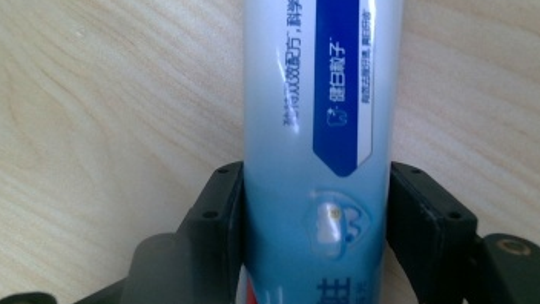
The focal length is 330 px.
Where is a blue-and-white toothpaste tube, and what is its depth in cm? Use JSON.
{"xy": [321, 33], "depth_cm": 6.9}
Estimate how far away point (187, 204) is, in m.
0.110
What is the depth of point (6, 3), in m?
0.108
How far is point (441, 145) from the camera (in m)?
0.105
